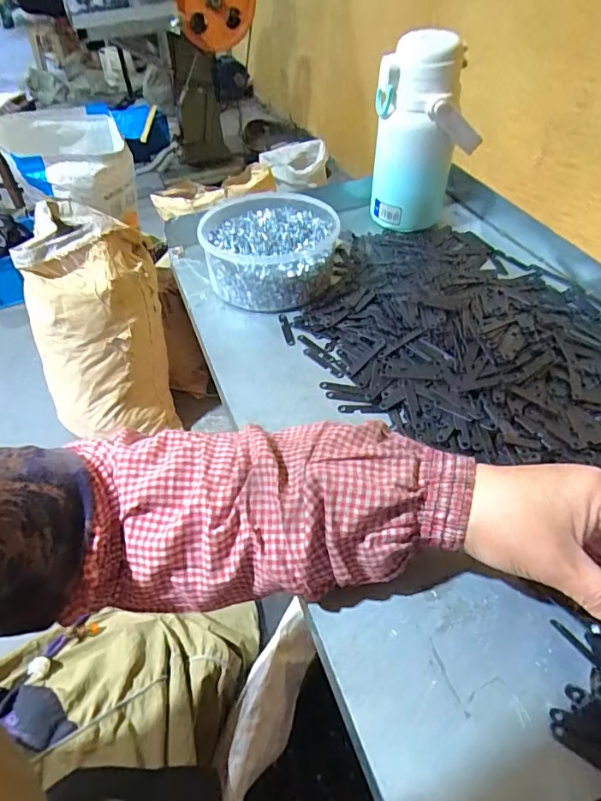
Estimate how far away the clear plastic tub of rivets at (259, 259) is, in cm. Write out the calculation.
Edge pixels: (196, 233), (340, 233)
Physical size ≈ 16.3 cm
Size in the image = 340 - 196 = 144 px
Focal length ≈ 490 px
Depth = focal length × physical size / size in the image = 490 × 16.3 / 144 = 55.5 cm
